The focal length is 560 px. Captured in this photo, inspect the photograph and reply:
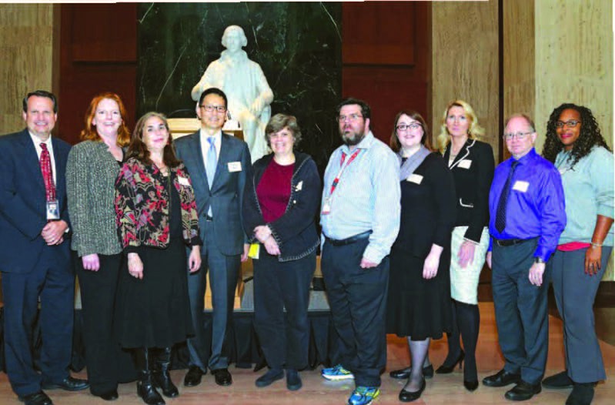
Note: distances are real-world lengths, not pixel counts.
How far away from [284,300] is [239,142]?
97 centimetres

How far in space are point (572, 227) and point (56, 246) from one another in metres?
2.75

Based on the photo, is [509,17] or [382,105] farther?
[382,105]

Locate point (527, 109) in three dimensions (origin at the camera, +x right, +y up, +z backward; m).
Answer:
(2.17, 0.92, -5.56)

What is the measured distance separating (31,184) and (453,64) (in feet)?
18.4

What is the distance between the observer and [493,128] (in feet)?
22.8

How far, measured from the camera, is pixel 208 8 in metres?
7.16

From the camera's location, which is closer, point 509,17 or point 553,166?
point 553,166

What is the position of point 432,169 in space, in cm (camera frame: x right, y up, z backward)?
(64, 17, -289)

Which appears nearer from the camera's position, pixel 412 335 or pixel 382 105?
pixel 412 335

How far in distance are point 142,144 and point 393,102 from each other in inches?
270

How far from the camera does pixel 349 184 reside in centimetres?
291

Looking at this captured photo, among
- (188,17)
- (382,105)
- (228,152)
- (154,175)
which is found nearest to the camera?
(154,175)

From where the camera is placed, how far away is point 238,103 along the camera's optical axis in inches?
235

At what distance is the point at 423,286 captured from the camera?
2900 millimetres

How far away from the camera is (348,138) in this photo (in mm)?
2977

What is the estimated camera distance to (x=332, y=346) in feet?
11.6

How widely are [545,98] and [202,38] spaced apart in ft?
13.6

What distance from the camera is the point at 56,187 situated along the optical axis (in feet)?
9.88

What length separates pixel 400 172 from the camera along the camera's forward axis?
2.99 meters

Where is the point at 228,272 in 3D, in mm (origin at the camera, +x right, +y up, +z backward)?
(-456, -405, -3273)

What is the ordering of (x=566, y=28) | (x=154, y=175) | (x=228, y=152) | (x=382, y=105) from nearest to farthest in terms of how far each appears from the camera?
(x=154, y=175) < (x=228, y=152) < (x=566, y=28) < (x=382, y=105)

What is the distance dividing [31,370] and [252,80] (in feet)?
12.7
